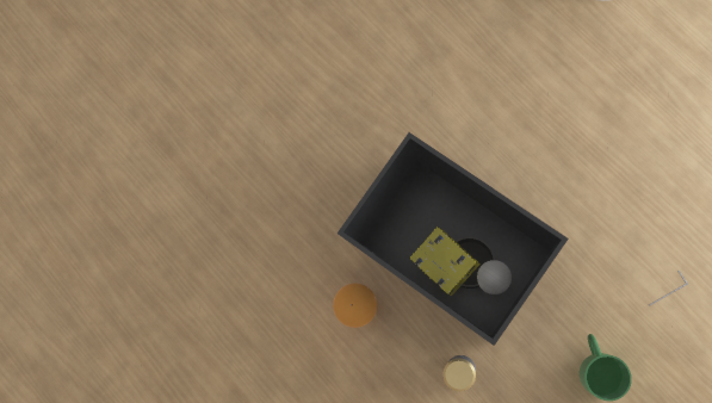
distance camera the can located at x=459, y=373
Use metres.
1.36 meters

Depth estimate for the ball located at x=494, y=277, please. Use metres.
1.37 meters

Estimate the distance from the camera to the mug located at x=604, y=373. Use metres.
1.45 meters

Tell me how far into the scene the point at x=464, y=191 sits, measured from the camera. Use metres.
1.50 meters

what depth is the point at x=229, y=172 at
Use metres.
1.60 meters

From the camera's point of view, is the box located at x=444, y=261 more than 0.7 meters away?
yes

